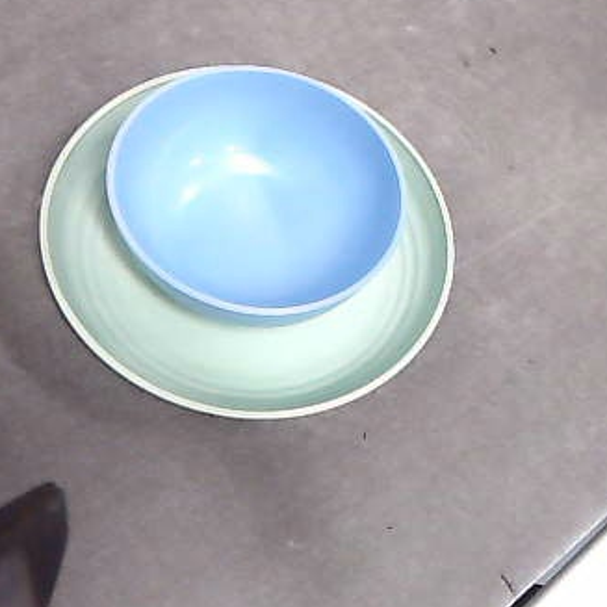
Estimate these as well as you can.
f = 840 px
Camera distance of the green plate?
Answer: Looks like 0.396 metres.
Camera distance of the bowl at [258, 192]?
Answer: Looks like 0.443 metres.
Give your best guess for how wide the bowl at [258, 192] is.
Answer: Best guess: 0.135 metres.
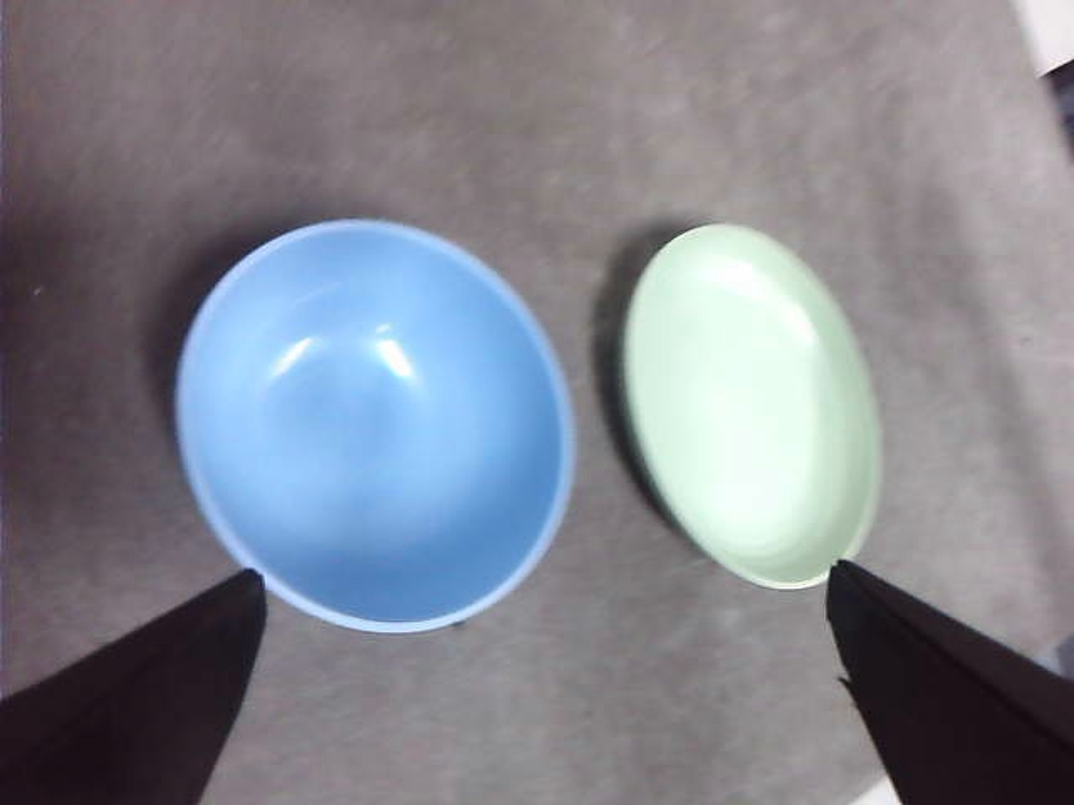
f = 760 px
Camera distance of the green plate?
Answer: Looks like 0.437 metres.
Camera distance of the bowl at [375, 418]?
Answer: Looks like 0.301 metres.
